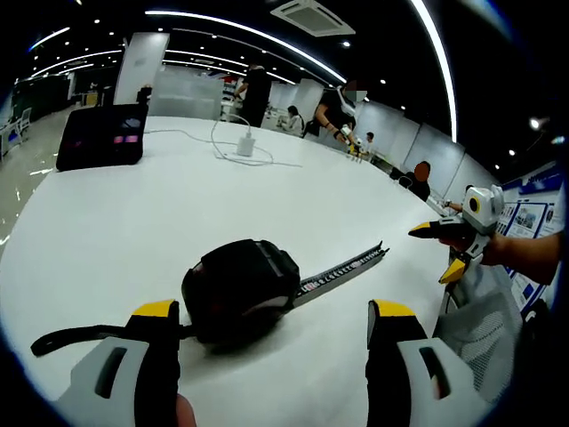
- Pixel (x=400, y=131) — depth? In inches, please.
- 170.9 inches.
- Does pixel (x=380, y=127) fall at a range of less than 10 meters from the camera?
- yes
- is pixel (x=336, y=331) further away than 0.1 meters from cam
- yes
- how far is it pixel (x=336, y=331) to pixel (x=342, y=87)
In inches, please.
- Best guess: 63.9 inches.
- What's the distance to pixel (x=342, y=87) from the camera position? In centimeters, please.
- 120.2 centimeters or so.
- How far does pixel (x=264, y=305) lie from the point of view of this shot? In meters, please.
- 0.105 meters, roughly.
